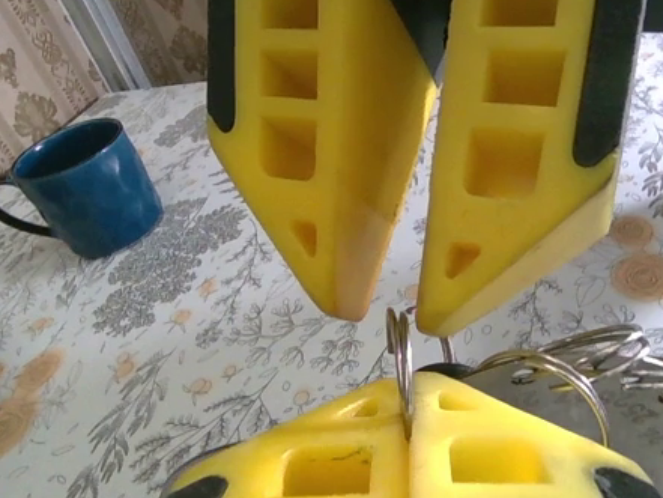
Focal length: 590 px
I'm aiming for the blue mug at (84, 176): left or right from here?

left

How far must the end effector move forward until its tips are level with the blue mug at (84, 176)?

326 millimetres

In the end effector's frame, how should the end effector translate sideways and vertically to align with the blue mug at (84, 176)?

left 238 millimetres, then down 108 millimetres

